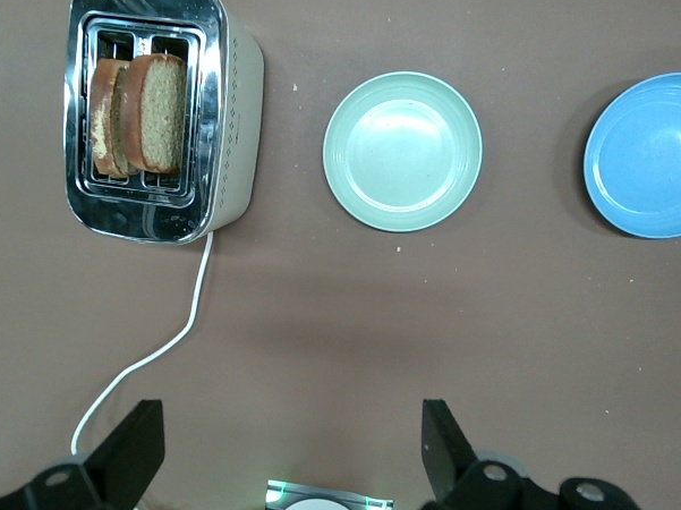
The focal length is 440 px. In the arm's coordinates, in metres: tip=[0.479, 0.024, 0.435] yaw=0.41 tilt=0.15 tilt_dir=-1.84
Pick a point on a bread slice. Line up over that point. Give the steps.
Bread slice: at (153, 93)
Where the gripper would land: (345, 221)
Gap right in the image ≈ -0.157 m
Gap up in the image ≈ 0.148 m
Image right, in the arm's axes = (cos(yaw), sin(yaw)) = (cos(0.41), sin(0.41)) = (0.917, 0.399)
Image up, in the arm's axes = (-sin(yaw), cos(yaw)) = (-0.399, 0.917)
Move = gap right × image right + gap up × image up = -0.157 × (0.917, 0.399) + 0.148 × (-0.399, 0.917) = (-0.203, 0.073) m
Target = tip + move = (0.479, 0.024) + (-0.203, 0.073) = (0.276, 0.097) m
Distance to move = √((-0.203)² + 0.073²) = 0.216 m
Lined up before moving (within 0.02 m)? 0.216 ≥ 0.02, so no
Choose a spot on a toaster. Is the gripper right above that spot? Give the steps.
Toaster: at (128, 14)
Where the gripper would land: (345, 221)
Gap right in the image ≈ -0.186 m
Gap up in the image ≈ 0.222 m
Image right, in the arm's axes = (cos(yaw), sin(yaw)) = (cos(0.41), sin(0.41)) = (0.917, 0.399)
Image up, in the arm's axes = (-sin(yaw), cos(yaw)) = (-0.399, 0.917)
Move = gap right × image right + gap up × image up = -0.186 × (0.917, 0.399) + 0.222 × (-0.399, 0.917) = (-0.259, 0.129) m
Target = tip + move = (0.479, 0.024) + (-0.259, 0.129) = (0.220, 0.153) m
Distance to move = √((-0.259)² + 0.129²) = 0.289 m
Lined up (within 0.02 m)? 0.289 ≥ 0.02, so no
